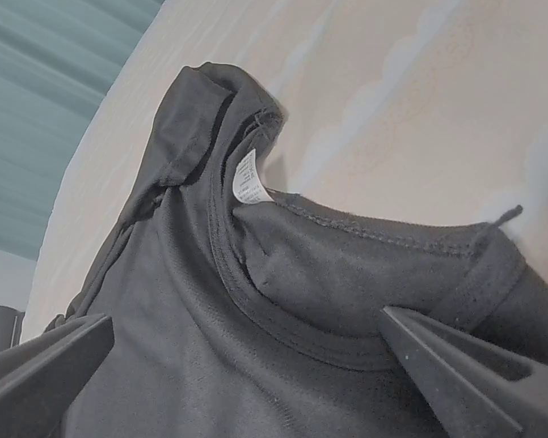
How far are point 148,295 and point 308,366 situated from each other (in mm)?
147

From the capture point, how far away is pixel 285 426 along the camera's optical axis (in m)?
0.10

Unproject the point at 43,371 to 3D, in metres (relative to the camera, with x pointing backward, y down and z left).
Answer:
(-0.056, 0.040, 0.054)

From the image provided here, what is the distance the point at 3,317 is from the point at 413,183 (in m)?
2.62

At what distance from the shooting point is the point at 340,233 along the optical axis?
0.376ft

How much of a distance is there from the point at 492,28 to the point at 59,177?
207.7cm

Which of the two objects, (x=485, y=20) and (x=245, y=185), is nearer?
(x=485, y=20)

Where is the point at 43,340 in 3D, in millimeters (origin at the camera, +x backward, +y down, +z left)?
(-65, 36, 62)

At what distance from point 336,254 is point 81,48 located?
159.4cm

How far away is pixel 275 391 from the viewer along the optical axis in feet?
0.36

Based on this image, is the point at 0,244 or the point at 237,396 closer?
the point at 237,396

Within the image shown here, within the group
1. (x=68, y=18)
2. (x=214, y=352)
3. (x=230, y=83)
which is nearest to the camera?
(x=214, y=352)

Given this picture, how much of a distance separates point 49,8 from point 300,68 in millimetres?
1528

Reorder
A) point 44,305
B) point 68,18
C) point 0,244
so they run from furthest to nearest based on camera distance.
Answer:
1. point 0,244
2. point 68,18
3. point 44,305

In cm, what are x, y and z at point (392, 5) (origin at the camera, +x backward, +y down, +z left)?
(-12.3, -10.7, -6.6)

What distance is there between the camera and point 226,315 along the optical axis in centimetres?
13.5

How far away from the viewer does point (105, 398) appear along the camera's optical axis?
20.9 cm

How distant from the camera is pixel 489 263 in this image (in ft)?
0.25

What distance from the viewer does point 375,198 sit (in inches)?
4.32

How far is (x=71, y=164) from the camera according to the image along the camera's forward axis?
1.13 meters

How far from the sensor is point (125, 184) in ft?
1.08

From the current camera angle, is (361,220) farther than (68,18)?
No

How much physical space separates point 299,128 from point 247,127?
34mm
